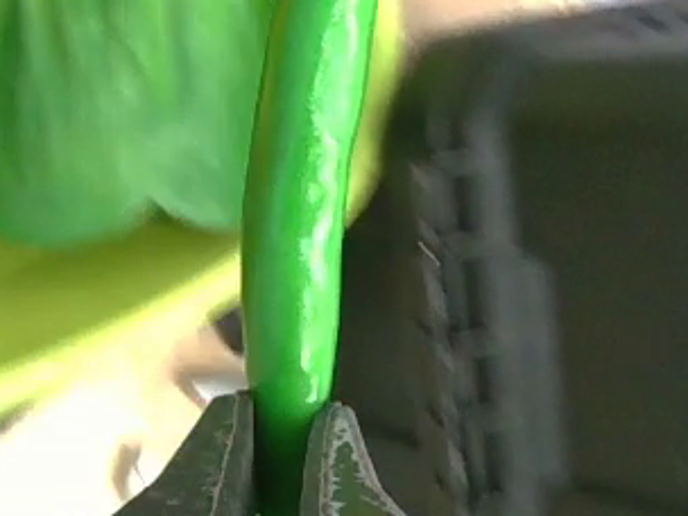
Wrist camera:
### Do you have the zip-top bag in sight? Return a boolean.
false

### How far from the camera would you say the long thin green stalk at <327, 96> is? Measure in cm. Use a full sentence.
In camera coordinates, the long thin green stalk at <327, 96> has a depth of 11.7 cm.

